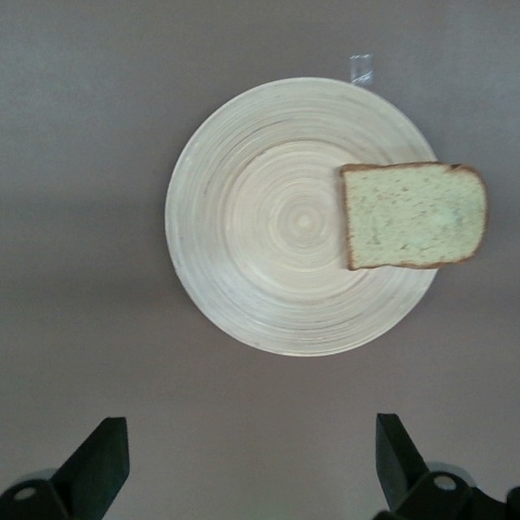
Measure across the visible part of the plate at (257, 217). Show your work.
Real span: about 30.0 cm
Edge pixels: (299, 78), (301, 355)
Apparent span = sqrt((301 - 299)^2 + (355 - 78)^2) = 277 px
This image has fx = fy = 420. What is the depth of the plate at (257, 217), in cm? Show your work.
Depth = focal length * real span / apparent span = 420 * 30.0 / 277 = 45.5 cm
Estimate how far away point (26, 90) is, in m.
0.442
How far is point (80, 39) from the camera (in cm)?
42.9
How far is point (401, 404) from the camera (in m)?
0.551
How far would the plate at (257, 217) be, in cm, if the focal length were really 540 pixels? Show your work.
Depth = focal length * real span / apparent span = 540 * 30.0 / 277 = 58.5 cm
